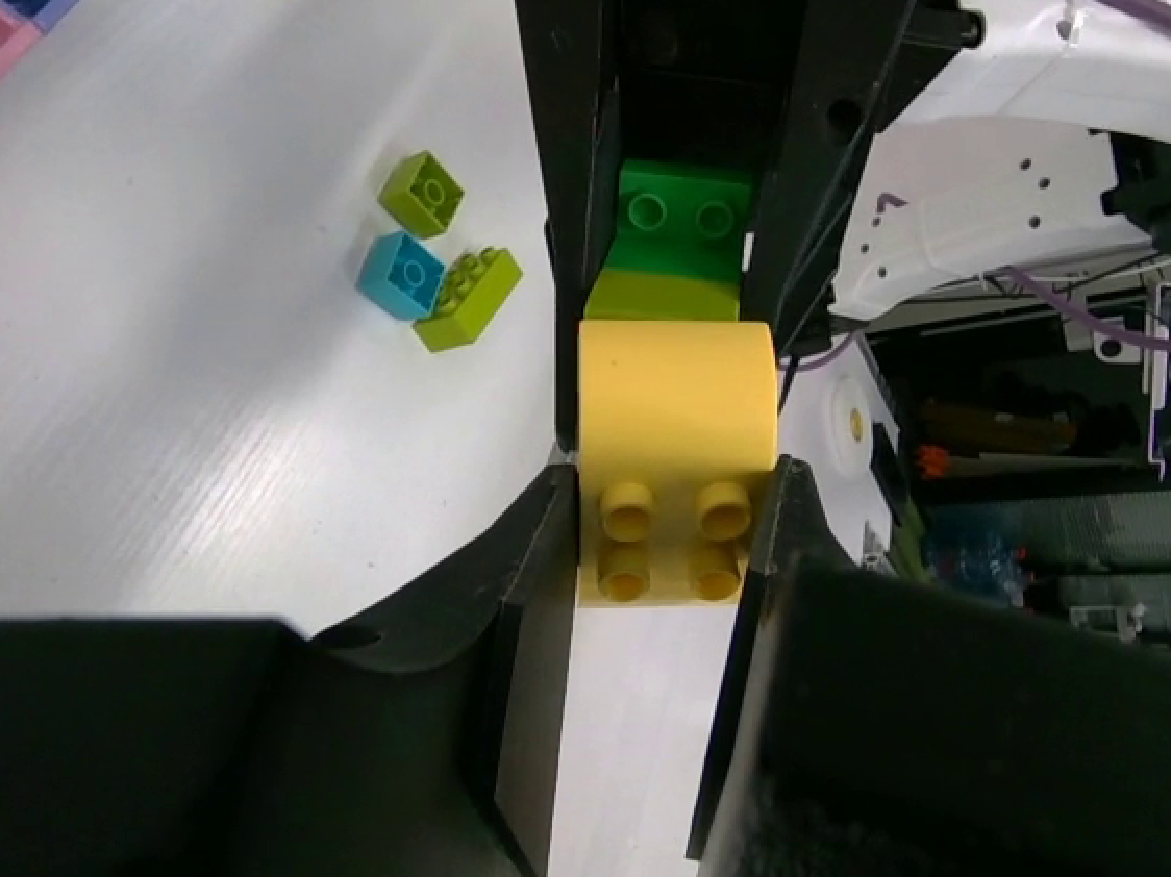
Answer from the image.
<question>If you widened the canvas to add room next to the dark green lego at [682, 215] on the side away from the curved green brick at [480, 282], which edge would you extend, left or right? Format: JSON</question>
<answer>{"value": "right"}</answer>
<question>To push the curved green brick at [480, 282] away from the dark green lego at [682, 215], should I put my hand on the left or right side of the curved green brick at [480, 282], as seen from the camera? Format: JSON</question>
<answer>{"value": "right"}</answer>
